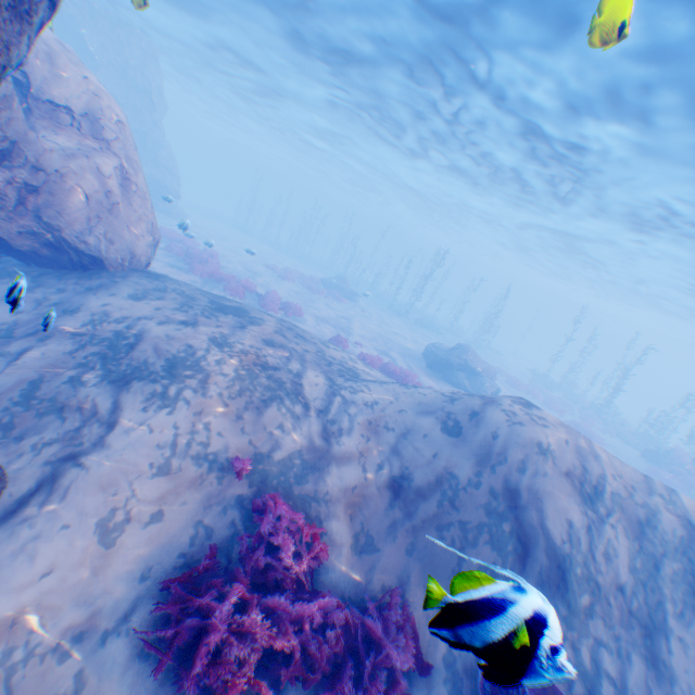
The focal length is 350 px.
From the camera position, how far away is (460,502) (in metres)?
5.85

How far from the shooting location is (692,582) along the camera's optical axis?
5660 millimetres

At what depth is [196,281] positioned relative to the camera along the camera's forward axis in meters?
17.1

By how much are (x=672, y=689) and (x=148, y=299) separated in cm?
1155

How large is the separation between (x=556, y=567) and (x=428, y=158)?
1080 inches

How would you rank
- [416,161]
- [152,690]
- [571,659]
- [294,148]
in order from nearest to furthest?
[152,690] < [571,659] < [416,161] < [294,148]

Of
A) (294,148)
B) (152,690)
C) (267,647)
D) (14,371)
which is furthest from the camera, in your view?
(294,148)

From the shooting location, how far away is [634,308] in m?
48.1

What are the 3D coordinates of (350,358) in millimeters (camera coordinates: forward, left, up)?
(11359, -89, -373)

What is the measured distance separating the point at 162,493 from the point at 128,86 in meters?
37.2

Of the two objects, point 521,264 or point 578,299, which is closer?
point 521,264

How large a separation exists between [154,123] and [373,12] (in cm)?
2641

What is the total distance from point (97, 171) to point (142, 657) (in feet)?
32.9

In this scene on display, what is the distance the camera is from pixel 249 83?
2839 centimetres

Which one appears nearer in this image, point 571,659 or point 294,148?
point 571,659

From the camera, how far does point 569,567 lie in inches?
217

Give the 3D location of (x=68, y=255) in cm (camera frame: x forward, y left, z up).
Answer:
(838, 672, 221)

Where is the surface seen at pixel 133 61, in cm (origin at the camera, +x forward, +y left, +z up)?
(2855, 1762, 2351)

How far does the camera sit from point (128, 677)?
3531mm

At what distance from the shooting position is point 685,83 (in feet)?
32.5

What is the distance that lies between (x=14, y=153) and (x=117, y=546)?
26.3ft

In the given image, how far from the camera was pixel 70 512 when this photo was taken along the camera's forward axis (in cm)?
432

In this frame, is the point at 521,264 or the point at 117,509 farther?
the point at 521,264
